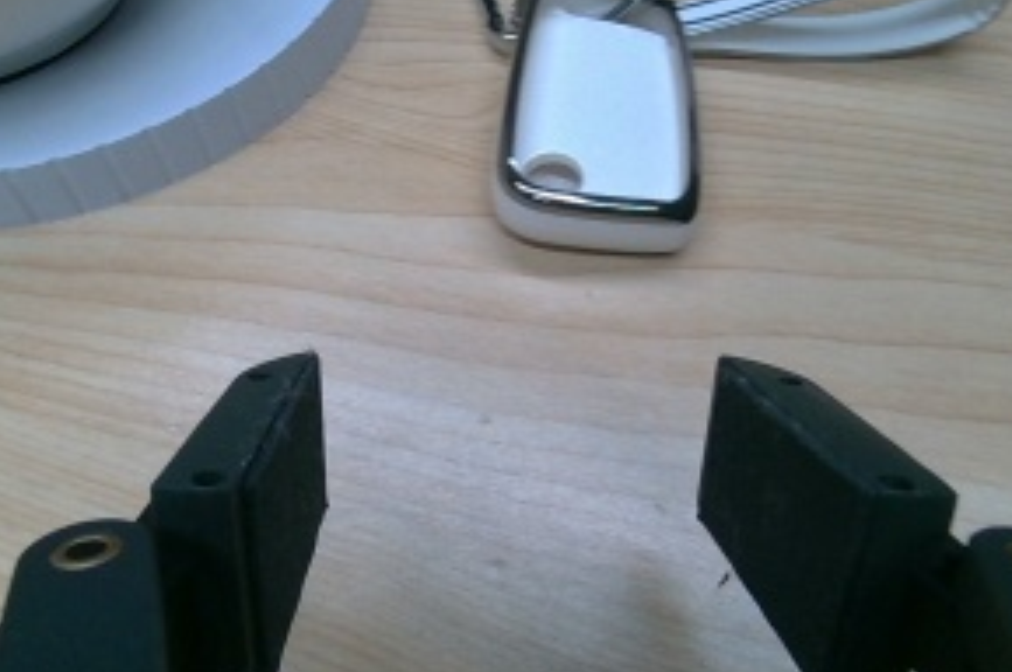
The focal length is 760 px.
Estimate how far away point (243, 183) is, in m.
0.17
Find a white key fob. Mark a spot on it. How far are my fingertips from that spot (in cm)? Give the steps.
Where the fingertips would meet: at (514, 429), depth ~ 11.2 cm
White key fob: at (597, 159), depth ~ 15.2 cm
Ahead = object depth - fingertip depth = 15.2 - 11.2 = 4.0 cm
Right of the fingertips ~ 2.0 cm
Down from the fingertips ~ -5.1 cm
Distance = sqrt(ahead**2 + right**2 + down**2) = sqrt(4.0**2 + 2.0**2 + (-5.1)**2) = 6.8 cm
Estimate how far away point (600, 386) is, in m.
0.14
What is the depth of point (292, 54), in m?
0.18
